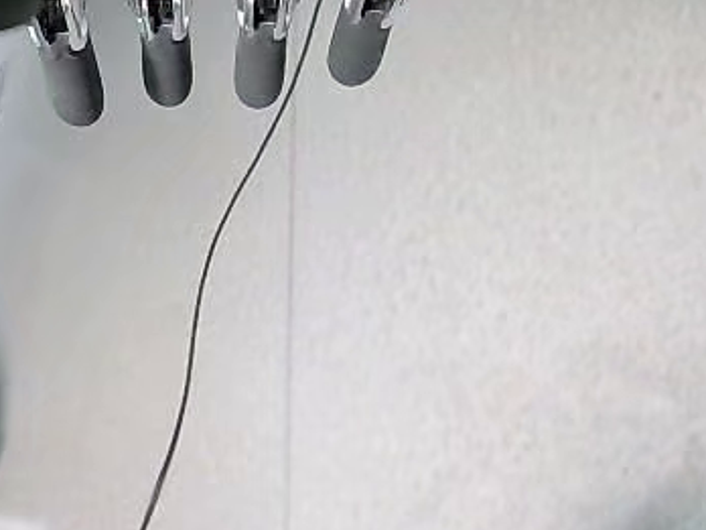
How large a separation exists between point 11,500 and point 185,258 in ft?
1.496

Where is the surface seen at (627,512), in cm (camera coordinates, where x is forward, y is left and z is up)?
(50.3, -18.6, -17.2)

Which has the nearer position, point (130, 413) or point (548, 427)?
point (548, 427)

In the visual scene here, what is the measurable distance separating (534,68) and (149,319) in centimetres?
53.6

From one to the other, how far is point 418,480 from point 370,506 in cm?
5.2

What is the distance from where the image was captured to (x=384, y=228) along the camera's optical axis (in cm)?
68.0

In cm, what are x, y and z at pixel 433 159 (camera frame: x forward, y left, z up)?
(67.5, -7.7, 10.8)

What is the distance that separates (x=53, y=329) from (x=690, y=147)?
2.726 feet

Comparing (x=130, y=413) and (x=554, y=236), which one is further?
(x=130, y=413)

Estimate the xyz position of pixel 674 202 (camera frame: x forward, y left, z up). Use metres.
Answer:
(0.558, -0.241, 0.050)

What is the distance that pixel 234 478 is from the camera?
0.682 m

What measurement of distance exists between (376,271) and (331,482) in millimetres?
210

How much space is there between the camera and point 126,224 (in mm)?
908

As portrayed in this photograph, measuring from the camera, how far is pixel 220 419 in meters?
0.717

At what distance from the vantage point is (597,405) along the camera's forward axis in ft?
1.765

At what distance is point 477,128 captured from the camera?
0.658 metres

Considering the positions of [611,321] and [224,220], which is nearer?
[611,321]

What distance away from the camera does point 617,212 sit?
1.884ft

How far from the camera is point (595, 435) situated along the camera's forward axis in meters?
0.532

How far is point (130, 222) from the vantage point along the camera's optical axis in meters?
0.903

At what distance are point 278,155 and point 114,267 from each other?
1.010 feet
